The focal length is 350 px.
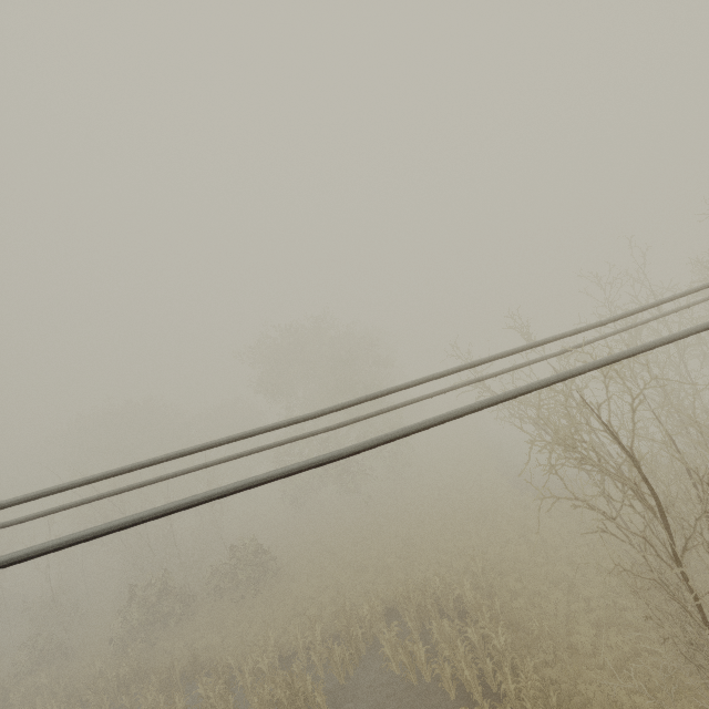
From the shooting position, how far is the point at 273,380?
3288 cm

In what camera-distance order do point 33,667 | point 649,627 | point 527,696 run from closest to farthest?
point 527,696 < point 649,627 < point 33,667

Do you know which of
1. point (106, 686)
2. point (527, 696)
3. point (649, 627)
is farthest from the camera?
point (106, 686)

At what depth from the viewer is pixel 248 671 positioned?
1581cm

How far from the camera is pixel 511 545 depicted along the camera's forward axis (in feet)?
61.2

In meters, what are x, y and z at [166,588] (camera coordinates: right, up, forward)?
(-11.88, -14.82, 22.42)

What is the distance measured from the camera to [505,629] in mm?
12703

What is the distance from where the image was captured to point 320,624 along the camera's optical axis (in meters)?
17.8

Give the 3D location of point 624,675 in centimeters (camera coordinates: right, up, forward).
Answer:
(830, -987, 1091)

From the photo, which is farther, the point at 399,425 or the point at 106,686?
the point at 399,425

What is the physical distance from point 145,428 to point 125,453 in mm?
4102

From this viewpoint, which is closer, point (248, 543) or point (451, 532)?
point (451, 532)

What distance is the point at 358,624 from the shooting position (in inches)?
634

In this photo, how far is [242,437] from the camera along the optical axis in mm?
3719

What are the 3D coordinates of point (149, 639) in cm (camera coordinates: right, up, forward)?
(-1242, -1724, 2142)

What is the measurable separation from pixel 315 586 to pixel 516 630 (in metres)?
12.2

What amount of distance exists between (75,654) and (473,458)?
32.9m

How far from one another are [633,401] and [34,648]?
34665 mm

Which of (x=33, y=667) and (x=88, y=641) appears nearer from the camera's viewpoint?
(x=33, y=667)
